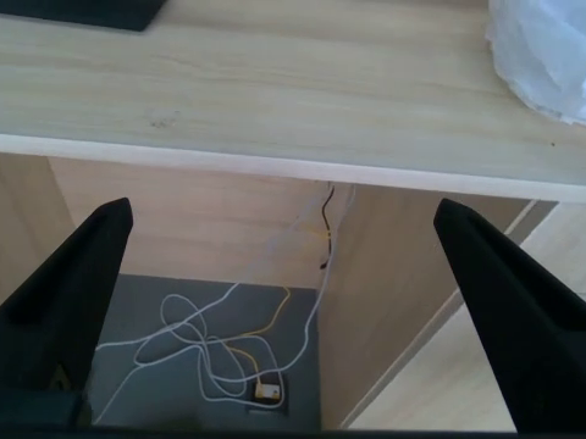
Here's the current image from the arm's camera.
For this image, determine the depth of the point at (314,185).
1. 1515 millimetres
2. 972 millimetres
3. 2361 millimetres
2
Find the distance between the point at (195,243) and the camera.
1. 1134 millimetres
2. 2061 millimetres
1
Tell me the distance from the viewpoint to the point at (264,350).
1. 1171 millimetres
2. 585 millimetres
1
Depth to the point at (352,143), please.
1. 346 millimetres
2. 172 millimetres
1
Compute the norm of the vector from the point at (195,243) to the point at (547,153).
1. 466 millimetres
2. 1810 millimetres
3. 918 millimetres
3
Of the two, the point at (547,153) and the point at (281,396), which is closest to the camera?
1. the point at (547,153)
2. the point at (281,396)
1
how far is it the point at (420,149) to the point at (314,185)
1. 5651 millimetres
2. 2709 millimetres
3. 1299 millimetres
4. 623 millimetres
4
